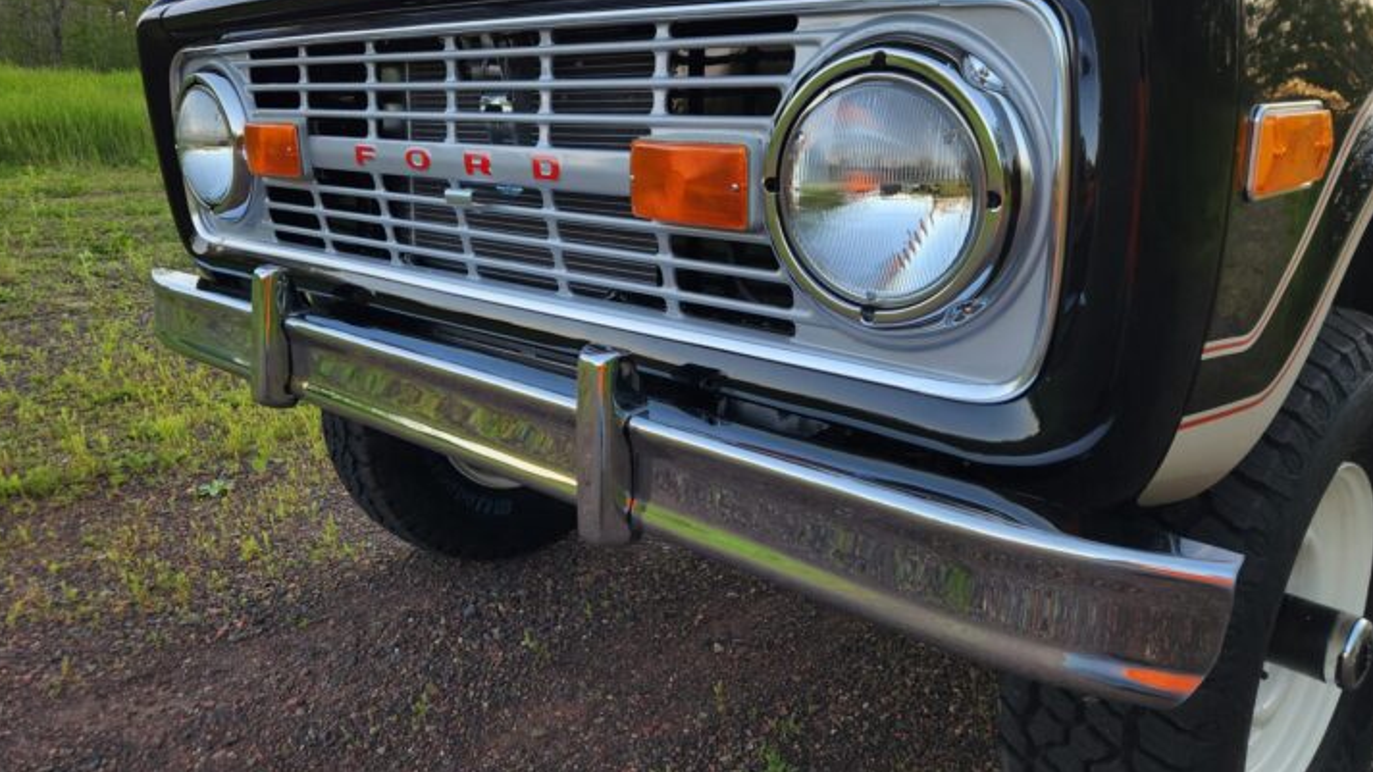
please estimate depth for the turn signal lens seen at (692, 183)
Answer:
1.27 m
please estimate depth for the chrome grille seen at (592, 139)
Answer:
1.41 m
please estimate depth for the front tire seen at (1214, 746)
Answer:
1.25 m
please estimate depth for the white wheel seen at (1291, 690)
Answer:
1.60 m
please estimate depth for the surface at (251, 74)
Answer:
1.79 m
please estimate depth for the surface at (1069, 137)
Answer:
1.07 m
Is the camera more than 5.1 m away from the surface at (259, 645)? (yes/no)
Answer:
no
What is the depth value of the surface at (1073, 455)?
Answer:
1.12 m
